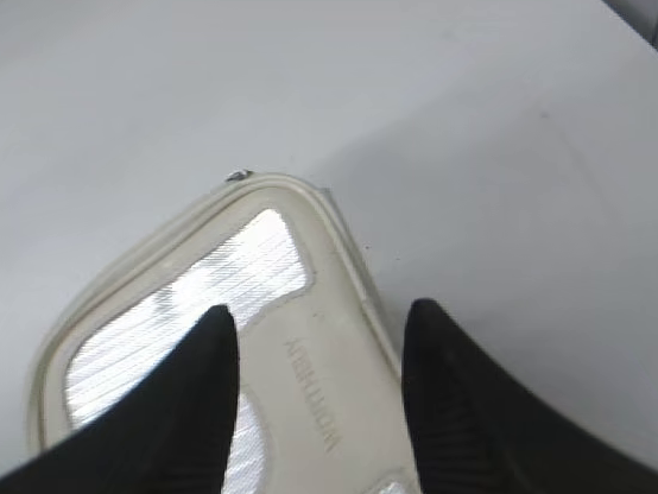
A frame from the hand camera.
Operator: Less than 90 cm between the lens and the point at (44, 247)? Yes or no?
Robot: yes
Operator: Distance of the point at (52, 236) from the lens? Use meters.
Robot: ~0.426 m
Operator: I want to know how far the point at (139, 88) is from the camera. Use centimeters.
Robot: ~46.0 cm
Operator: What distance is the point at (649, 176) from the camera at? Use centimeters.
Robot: ~29.7 cm
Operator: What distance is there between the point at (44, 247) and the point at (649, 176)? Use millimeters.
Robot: ~391 mm
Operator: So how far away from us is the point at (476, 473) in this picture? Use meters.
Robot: ~0.074 m
